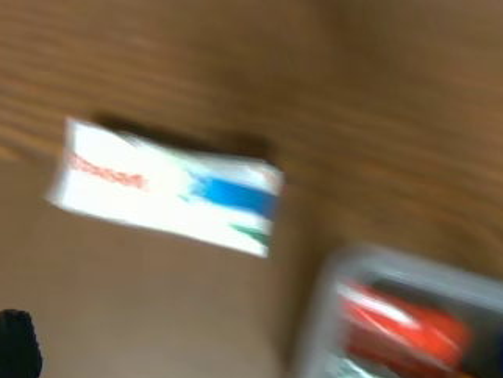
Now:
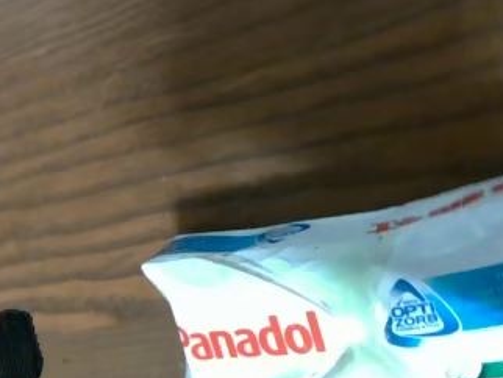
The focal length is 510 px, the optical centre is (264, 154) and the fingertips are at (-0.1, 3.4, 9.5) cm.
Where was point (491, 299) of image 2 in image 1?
[234, 198]
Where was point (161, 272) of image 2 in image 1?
[86, 130]
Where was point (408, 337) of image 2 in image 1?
[191, 198]
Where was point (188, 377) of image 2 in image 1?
[65, 181]
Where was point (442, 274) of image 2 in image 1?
[218, 180]
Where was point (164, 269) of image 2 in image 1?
[89, 129]
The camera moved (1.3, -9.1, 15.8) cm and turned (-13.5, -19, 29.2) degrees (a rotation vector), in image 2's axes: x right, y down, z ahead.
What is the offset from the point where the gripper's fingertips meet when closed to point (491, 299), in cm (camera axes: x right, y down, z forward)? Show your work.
Same point in image 1: (234, 198)
Lens distortion: small
With the camera's turn undone = (234, 198) rotated by (13.5, 19, -29.2) degrees = (396, 46)
Shift in y = 46 − 299 = -253 px
Pixels from centre = 46 − 154 = -108 px
Depth = (focal length × move down − pixels from centre × move ahead) / shift = (510 × (-9.1) − (-108) × 15.8) / (-253) = (-4641 − (-1706.4)) / (-253) = -2934.6 / (-253) = 11.6 cm
Right of the camera = (x − centre x) × depth / focal length = (491 − 264) × 11.6 / 510 = 5.2 cm
Down from the camera = (y − centre y) × depth / focal length = (299 − 154) × 11.6 / 510 = 3.3 cm
Offset = (right, down, depth) − fingertips = (5.2, 3.3, 11.6) − (-0.1, 3.4, 9.5) = (5.3, -0.1, 2.1) cm
Would the fingertips close on that exact spot? no
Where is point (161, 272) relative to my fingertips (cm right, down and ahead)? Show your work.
Same point in image 1: (86, 130)
Lens distortion: small
With the camera's turn undone = (86, 130) rotated by (13.5, 19, -29.2) degrees = (235, 62)
Shift in y = 62 − 272 = -210 px
Pixels from centre = 62 − 154 = -92 px
Depth = (focal length × move down − pixels from centre × move ahead) / shift = (510 × (-9.1) − (-92) × 15.8) / (-210) = (-4641 − (-1453.6)) / (-210) = -3187.4 / (-210) = 15.2 cm
Right of the camera = (x − centre x) × depth / focal length = (161 − 264) × 15.2 / 510 = -3.1 cm
Down from the camera = (y − centre y) × depth / focal length = (272 − 154) × 15.2 / 510 = 3.5 cm
Offset = (right, down, depth) − fingertips = (-3.1, 3.5, 15.2) − (-0.1, 3.4, 9.5) = (-3.0, 0.1, 5.7) cm
Would the fingertips close on that exact spot? no
